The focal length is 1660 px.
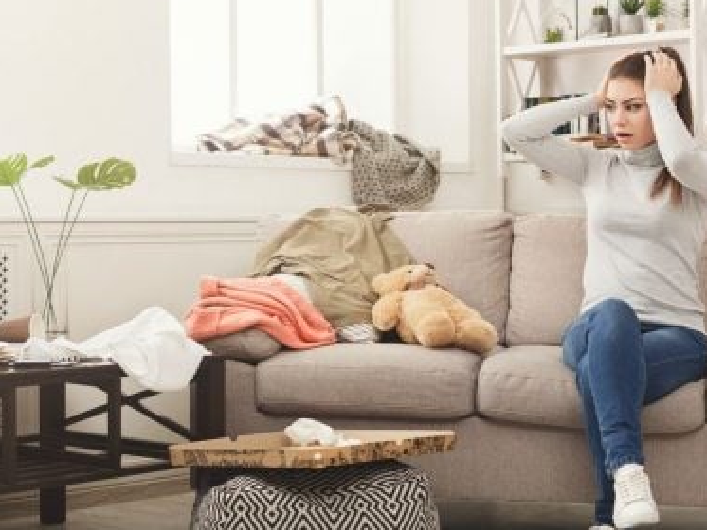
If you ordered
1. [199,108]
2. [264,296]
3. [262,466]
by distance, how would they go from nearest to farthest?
[262,466] → [264,296] → [199,108]

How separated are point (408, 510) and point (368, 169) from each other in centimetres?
216

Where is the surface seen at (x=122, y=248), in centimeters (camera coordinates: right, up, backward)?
(-64, 4, -465)

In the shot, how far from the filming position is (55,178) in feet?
14.1

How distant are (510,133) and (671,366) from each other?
702mm

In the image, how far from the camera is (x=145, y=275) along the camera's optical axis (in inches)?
185

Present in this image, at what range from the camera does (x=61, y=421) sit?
4.14m

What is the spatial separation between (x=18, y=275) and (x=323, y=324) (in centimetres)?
84

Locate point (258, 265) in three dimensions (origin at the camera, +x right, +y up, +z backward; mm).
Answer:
(-256, -3, -4504)

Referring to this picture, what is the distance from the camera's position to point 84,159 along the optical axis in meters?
4.62

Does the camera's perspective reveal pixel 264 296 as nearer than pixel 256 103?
Yes

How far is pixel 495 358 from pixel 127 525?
1063 mm

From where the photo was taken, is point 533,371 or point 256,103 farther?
point 256,103

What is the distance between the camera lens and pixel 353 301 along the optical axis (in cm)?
431

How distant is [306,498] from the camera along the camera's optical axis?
3304mm

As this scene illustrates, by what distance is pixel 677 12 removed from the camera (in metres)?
5.52

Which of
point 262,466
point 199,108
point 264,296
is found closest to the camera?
point 262,466

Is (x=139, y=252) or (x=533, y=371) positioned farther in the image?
(x=139, y=252)

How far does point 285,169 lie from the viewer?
520 cm

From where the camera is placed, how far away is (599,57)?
5.76 metres

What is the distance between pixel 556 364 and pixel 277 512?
0.82 metres

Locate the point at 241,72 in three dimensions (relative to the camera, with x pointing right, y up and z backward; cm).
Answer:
(-37, 63, -549)

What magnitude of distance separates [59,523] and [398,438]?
1224 millimetres
